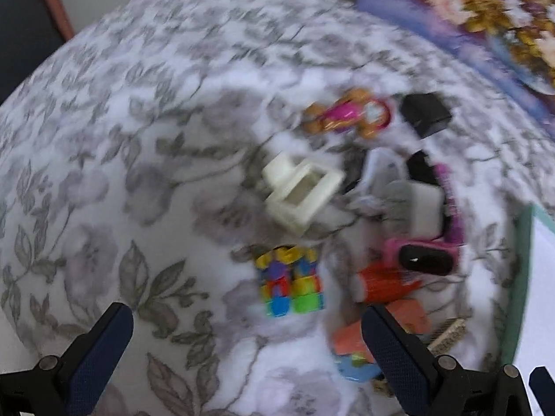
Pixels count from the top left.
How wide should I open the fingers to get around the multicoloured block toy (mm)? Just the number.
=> 37
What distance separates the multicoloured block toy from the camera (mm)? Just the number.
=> 157
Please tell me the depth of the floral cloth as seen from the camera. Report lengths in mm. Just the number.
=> 224
